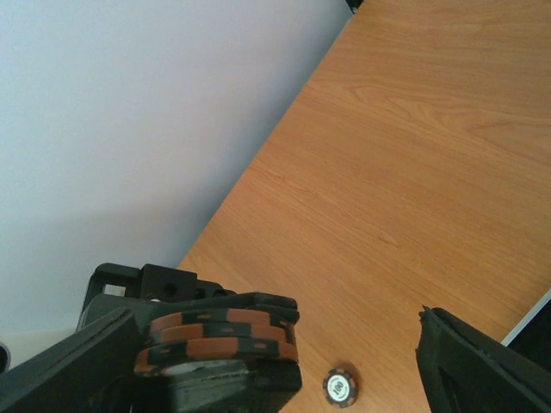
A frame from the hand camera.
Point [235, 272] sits 55.1 cm from the camera.
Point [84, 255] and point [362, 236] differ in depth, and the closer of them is point [362, 236].
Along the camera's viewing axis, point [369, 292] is 41.0 cm out.
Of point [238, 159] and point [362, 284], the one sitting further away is point [238, 159].
